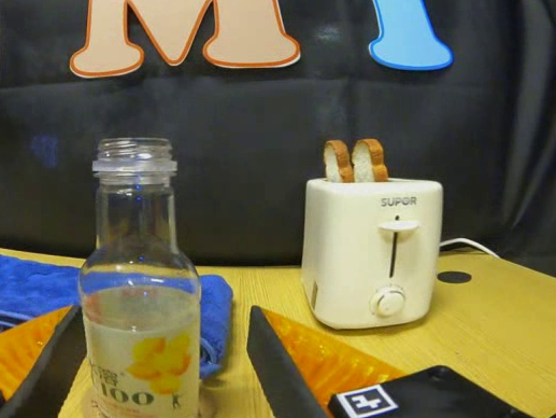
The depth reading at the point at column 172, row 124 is 46 centimetres.
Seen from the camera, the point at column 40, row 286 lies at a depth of 31 centimetres.
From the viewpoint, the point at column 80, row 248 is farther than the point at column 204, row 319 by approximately 24 centimetres.
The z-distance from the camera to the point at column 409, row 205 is 29 centimetres.
